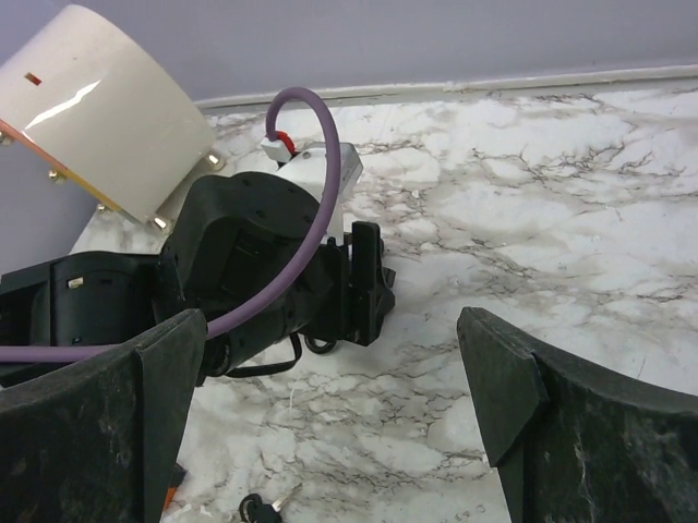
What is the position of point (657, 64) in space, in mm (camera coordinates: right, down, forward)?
(324, -210, 449)

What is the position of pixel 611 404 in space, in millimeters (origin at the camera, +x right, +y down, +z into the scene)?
(40, 22, 65)

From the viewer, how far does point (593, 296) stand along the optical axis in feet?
1.192

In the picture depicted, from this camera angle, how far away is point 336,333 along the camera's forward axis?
341 mm

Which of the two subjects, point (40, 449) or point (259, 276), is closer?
point (40, 449)

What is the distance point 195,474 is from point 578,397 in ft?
1.492

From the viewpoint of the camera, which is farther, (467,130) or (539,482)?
(467,130)

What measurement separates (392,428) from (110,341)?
0.256 m

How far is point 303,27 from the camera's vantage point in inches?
22.65

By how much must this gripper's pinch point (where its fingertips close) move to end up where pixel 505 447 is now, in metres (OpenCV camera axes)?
(0.046, 0.028, -0.042)

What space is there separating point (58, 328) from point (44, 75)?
1.349 feet

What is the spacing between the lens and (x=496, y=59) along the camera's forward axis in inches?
20.50

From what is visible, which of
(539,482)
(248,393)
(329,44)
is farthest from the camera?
(329,44)

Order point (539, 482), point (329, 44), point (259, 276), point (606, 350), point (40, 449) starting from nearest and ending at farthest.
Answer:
1. point (40, 449)
2. point (539, 482)
3. point (259, 276)
4. point (606, 350)
5. point (329, 44)

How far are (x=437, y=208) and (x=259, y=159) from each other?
0.991ft

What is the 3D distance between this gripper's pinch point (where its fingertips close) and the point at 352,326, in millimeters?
200

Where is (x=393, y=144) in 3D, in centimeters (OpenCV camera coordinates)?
(5.3, -15.1, 54.3)

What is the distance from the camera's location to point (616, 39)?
451mm

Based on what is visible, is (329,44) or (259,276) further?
(329,44)

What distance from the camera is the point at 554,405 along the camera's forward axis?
0.271 feet

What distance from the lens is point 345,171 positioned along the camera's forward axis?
11.97 inches

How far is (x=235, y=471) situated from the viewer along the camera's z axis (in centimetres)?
42.0

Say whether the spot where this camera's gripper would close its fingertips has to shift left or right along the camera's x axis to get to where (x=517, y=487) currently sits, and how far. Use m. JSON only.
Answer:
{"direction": "right", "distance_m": 0.046}

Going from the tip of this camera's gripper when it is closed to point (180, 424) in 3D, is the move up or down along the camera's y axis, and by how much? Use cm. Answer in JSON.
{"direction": "down", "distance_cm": 2.9}

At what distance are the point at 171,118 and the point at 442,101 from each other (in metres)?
0.347

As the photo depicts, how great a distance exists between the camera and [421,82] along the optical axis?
58.7 centimetres

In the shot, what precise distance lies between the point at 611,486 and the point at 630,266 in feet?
1.173
